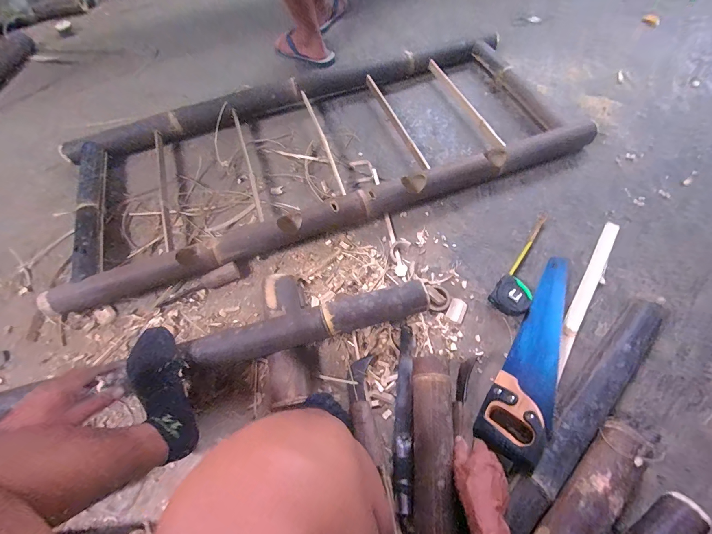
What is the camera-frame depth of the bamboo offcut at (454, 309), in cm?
73.0
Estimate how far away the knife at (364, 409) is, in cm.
60.8
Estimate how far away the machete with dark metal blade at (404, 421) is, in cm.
61.5
